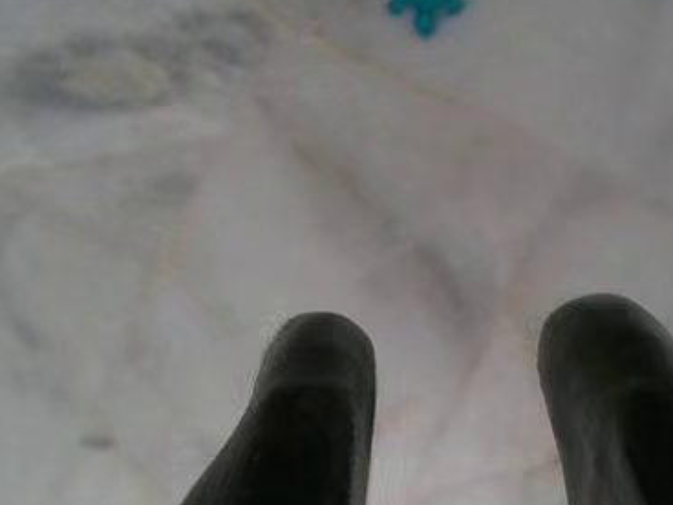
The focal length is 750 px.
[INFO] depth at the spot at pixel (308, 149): 67.6 centimeters
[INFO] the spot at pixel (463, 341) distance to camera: 63.7 centimeters
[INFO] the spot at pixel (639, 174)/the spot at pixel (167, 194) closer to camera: The spot at pixel (639, 174)
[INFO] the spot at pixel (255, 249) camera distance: 68.5 centimeters
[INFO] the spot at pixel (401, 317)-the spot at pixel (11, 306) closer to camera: The spot at pixel (401, 317)
